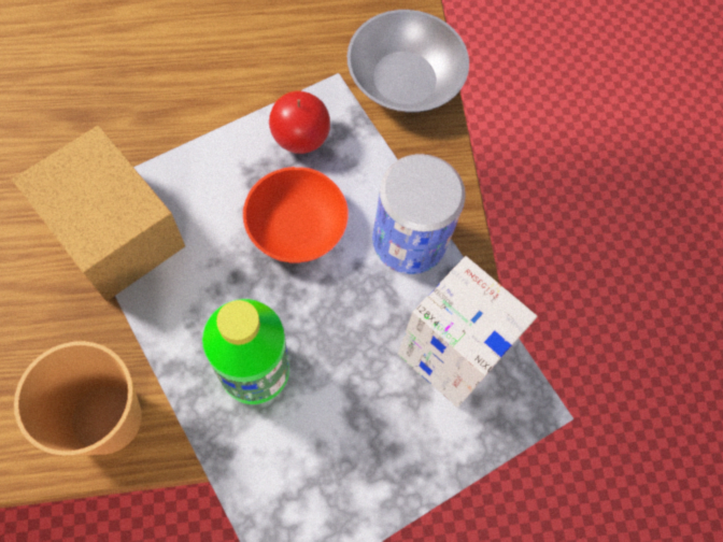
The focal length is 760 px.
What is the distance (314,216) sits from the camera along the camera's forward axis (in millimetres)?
749

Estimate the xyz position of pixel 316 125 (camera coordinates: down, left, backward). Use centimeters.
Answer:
(-14.2, 4.3, -73.6)

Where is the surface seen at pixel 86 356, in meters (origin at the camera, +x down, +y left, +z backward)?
(0.070, 0.224, -0.620)

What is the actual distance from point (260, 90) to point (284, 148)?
9.0cm

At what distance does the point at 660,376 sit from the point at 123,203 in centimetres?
138.4

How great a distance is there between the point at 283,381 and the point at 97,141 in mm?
274

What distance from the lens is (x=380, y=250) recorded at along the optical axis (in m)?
0.72

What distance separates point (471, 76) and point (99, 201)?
57.62 inches

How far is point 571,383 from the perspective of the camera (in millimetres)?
1676

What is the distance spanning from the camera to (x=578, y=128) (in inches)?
75.58

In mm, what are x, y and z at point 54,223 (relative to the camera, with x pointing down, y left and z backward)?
(-41, 265, -655)

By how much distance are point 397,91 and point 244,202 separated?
0.21 metres

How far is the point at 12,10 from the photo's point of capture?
827 millimetres

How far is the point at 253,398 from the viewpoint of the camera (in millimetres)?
659

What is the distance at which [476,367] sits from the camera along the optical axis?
57.4 centimetres

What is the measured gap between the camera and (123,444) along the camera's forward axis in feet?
2.13

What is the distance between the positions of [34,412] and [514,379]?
415 mm

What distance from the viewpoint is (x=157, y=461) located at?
66.2 cm
